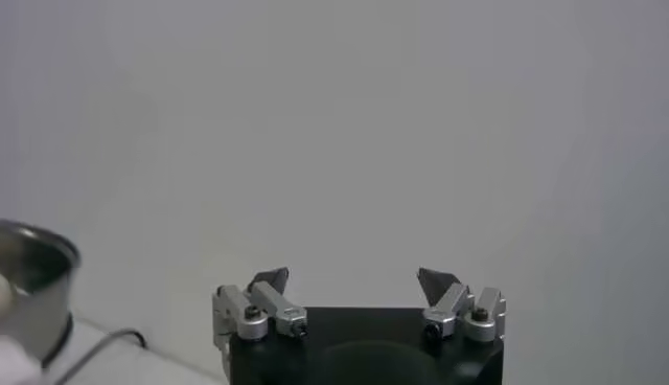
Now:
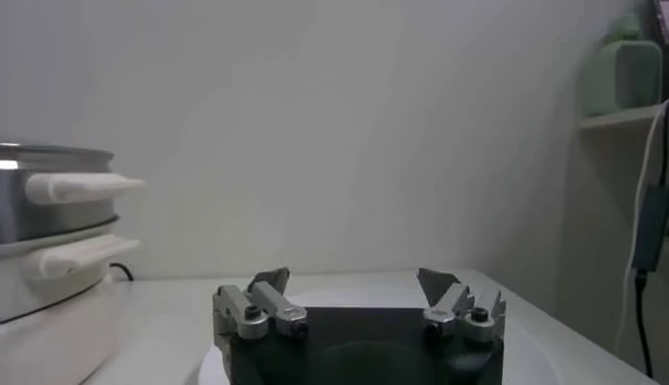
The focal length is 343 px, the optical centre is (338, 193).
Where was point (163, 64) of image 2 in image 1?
[235, 123]
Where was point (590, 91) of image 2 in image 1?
out of view
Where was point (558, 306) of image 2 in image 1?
out of view
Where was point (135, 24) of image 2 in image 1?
[218, 72]
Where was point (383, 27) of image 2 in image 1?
[541, 127]
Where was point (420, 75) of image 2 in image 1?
[590, 216]
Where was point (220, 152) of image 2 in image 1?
[270, 243]
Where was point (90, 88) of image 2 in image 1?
[163, 134]
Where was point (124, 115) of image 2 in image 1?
[186, 171]
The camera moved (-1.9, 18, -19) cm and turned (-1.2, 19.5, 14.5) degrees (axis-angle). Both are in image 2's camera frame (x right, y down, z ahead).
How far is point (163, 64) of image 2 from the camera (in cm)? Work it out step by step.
Same point in image 1: (235, 123)
Lens distortion: small
With the camera's turn undone = (235, 123) rotated by (1.2, -19.5, -14.5) degrees = (67, 151)
Disparity in x = 67 - 163 = -96 px
Pixels from centre = 67 - 338 = -271 px
Depth = (focal length × move right - pixels from centre × move ahead) / disparity = (343 × (-1.9) - (-271) × (-19)) / (-96) = (-651.7 - 5149) / (-96) = -5800.7 / (-96) = 60.4 cm
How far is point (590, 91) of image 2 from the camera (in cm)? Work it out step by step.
Same point in image 1: out of view, so can't triangulate
Depth by eye ≈ 64.0 cm
